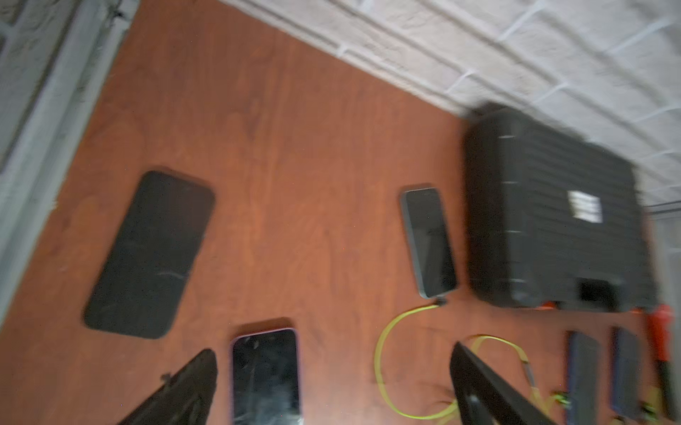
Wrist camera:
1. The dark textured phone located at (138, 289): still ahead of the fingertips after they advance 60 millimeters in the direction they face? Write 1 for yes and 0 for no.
1
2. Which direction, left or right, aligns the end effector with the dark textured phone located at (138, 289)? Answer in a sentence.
Relative to the gripper, the dark textured phone located at (138, 289) is on the left.
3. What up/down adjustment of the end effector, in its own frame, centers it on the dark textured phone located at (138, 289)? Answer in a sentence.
The TCP, moving up or down in the tool frame to center on the dark textured phone located at (138, 289), needs to go 77 millimeters down.
